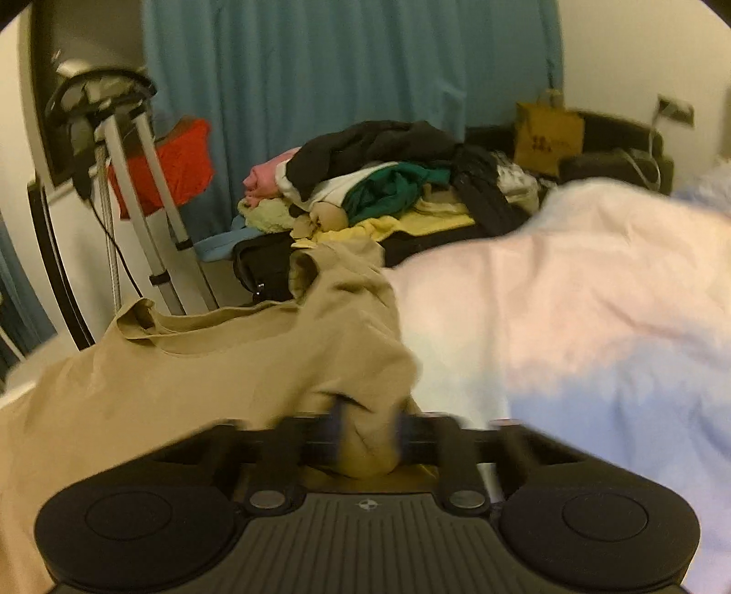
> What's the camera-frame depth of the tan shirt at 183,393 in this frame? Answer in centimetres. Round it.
About 21 cm.
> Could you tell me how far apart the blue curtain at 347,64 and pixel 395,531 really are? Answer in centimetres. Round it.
About 133 cm.
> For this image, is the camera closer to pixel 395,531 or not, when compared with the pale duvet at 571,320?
Yes.
